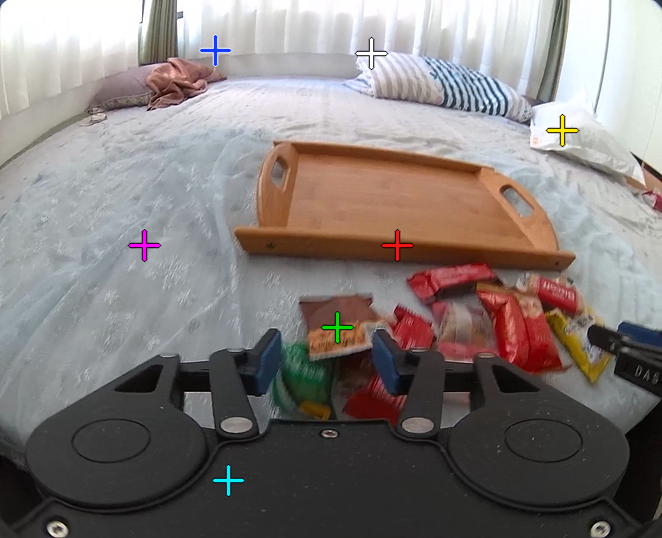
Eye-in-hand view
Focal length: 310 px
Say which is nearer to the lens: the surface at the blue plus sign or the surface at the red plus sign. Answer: The surface at the red plus sign.
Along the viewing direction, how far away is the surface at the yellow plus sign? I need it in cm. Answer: 79.1 centimetres.
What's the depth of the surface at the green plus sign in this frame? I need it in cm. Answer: 18.8 centimetres.
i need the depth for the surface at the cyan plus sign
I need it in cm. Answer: 4.3 centimetres.
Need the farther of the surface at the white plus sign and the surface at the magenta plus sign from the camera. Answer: The surface at the white plus sign.
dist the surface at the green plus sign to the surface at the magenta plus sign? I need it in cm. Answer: 21.0 centimetres.
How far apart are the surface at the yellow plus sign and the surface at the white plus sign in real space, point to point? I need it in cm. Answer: 90.0 centimetres.
